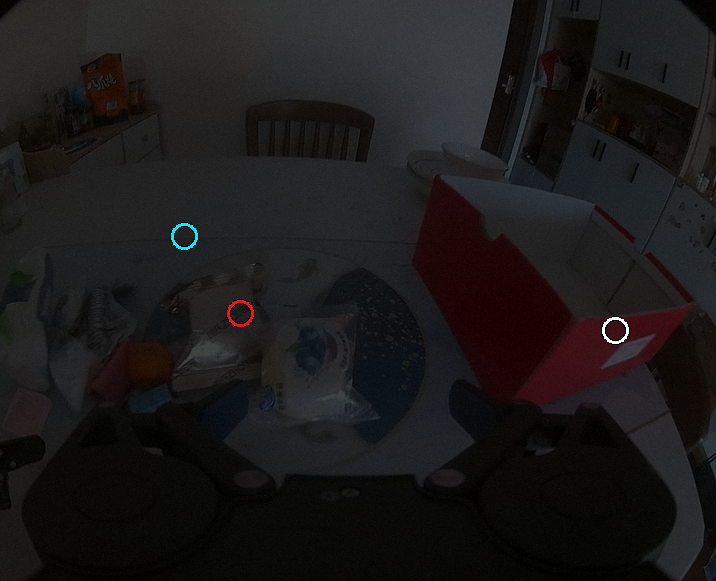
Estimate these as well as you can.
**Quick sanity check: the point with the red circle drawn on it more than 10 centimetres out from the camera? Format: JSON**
{"value": true}

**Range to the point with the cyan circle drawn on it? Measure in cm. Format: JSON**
{"value_cm": 36.4}

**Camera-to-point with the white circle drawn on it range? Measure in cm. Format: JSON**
{"value_cm": 17.9}

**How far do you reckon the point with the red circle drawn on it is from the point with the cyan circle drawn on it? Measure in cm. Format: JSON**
{"value_cm": 19.4}

